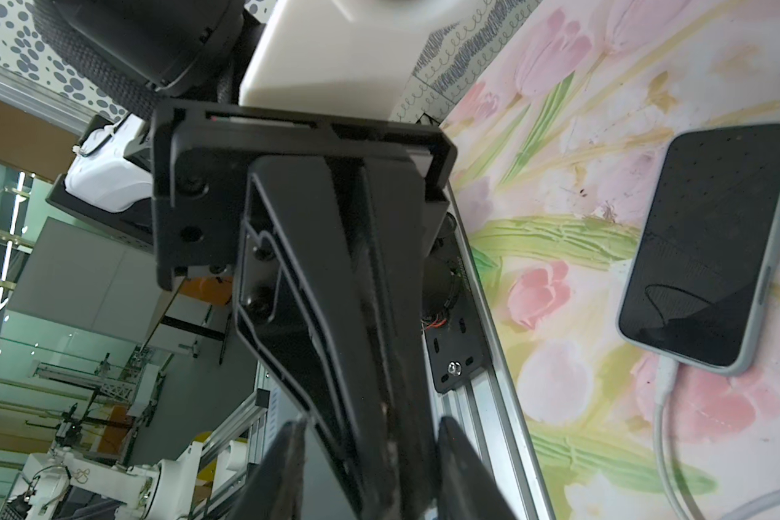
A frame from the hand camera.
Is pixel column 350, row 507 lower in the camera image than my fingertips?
Yes.
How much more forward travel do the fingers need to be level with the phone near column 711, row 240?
The gripper's remaining advance to be level with the phone near column 711, row 240 is 16.6 centimetres.
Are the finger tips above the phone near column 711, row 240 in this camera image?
No.
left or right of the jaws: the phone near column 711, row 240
Relative to my fingers, the phone near column 711, row 240 is on my right.
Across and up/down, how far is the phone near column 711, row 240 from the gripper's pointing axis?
To line the gripper up with the phone near column 711, row 240 in its own frame, it should move 22.0 centimetres right and 4.7 centimetres down.
